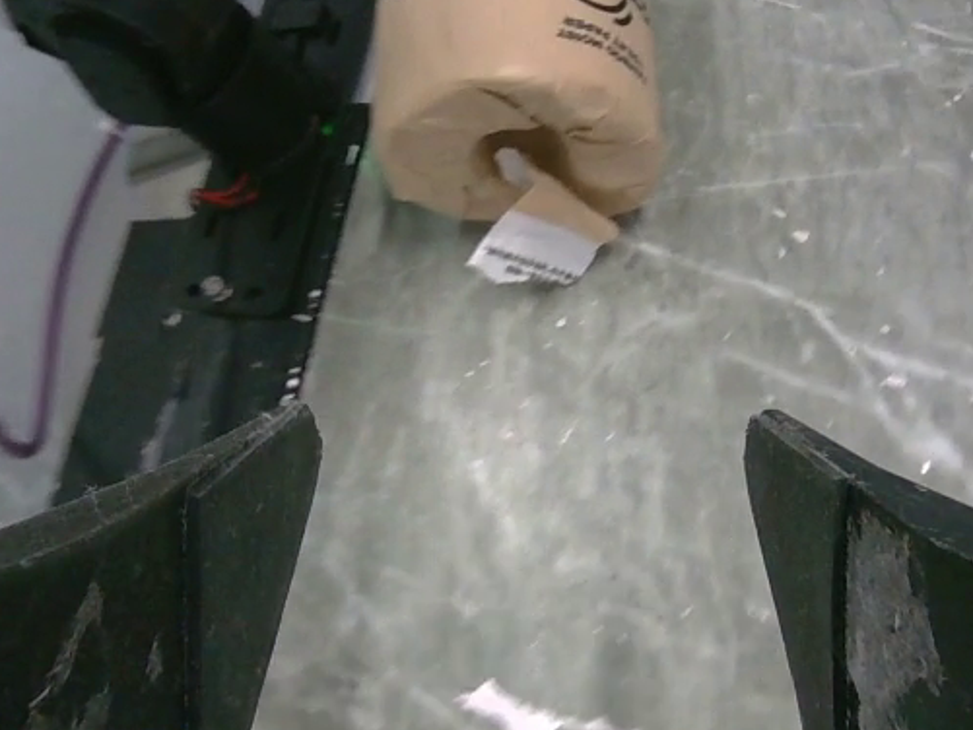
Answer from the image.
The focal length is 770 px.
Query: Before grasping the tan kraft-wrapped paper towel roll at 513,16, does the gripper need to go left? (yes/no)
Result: yes
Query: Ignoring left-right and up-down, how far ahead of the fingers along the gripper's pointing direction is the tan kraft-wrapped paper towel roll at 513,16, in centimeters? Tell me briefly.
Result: Still 15.8 cm.
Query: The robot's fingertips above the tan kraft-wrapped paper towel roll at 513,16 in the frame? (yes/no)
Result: No.
